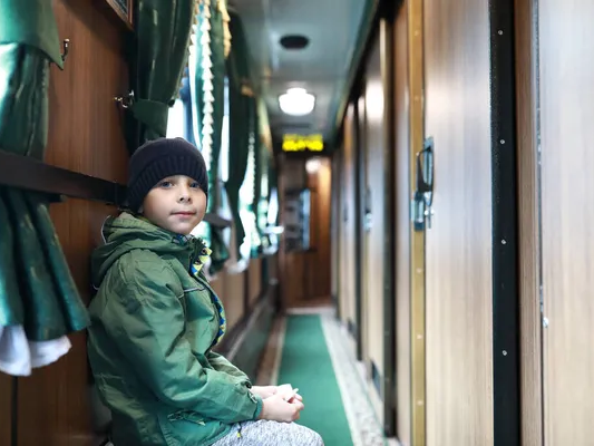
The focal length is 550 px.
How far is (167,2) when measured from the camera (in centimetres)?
164

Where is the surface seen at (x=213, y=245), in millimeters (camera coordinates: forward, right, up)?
(2604, -400, -109)

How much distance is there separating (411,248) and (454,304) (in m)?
0.55

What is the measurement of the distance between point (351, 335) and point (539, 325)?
4.26 meters

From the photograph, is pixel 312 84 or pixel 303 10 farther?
pixel 312 84

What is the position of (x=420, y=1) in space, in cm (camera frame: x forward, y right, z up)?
(223, 50, 90)

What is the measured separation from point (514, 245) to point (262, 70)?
12.2 ft

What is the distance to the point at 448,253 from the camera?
5.87ft

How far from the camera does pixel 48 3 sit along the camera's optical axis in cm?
97

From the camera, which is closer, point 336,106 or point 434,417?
point 434,417

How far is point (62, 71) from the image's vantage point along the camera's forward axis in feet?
3.92

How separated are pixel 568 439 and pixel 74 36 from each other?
1.35 m

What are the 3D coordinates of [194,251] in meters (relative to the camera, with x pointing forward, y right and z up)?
(1.33, -0.25, -0.07)

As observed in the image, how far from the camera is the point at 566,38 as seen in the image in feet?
3.37

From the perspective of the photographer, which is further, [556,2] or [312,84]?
[312,84]

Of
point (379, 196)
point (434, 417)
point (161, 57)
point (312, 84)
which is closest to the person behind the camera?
point (161, 57)

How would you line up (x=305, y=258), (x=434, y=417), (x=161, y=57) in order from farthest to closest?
(x=305, y=258)
(x=434, y=417)
(x=161, y=57)

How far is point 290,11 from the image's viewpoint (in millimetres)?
3330

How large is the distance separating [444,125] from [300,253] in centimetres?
664

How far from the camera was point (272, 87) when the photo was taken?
17.1 ft

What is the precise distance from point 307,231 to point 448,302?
674 cm

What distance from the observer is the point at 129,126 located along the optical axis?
161 cm

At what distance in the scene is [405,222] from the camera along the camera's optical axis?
96.9 inches
